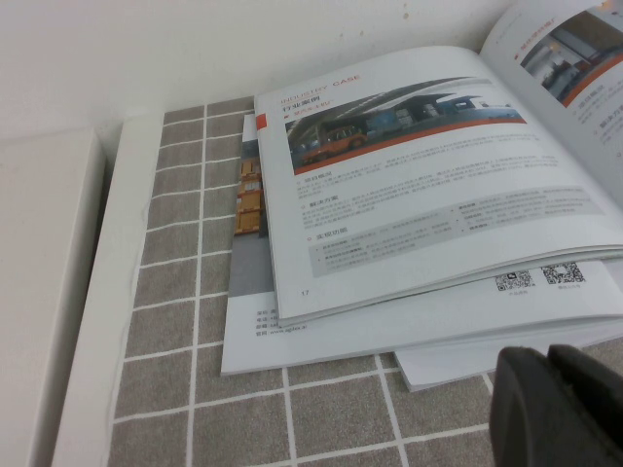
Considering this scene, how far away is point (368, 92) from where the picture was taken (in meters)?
0.489

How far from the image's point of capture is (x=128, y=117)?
558mm

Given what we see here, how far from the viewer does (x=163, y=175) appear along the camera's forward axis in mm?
478

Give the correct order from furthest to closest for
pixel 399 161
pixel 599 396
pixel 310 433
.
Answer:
pixel 399 161, pixel 310 433, pixel 599 396

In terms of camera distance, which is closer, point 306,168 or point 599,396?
point 599,396

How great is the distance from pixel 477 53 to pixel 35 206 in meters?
0.424

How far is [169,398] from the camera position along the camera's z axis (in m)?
0.307

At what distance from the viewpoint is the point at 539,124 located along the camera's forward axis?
43.0 centimetres

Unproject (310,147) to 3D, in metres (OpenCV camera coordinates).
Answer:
(0.002, -0.073, 0.453)

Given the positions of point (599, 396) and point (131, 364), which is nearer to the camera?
point (599, 396)

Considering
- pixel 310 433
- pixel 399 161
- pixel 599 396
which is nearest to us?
pixel 599 396

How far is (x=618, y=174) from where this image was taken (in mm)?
365

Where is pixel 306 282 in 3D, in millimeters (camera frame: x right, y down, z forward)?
(-1, 24, 345)

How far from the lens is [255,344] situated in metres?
0.323

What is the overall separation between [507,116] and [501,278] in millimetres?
161

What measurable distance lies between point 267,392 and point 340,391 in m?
0.037

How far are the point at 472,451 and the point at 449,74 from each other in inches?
12.86

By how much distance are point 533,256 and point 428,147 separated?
12.5 centimetres

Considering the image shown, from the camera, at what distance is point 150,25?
0.504 meters

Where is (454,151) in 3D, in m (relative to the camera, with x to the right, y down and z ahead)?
(0.099, -0.061, 0.400)

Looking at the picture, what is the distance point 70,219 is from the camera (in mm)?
452

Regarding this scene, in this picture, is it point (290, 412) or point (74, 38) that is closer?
point (290, 412)

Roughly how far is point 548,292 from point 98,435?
0.242 m
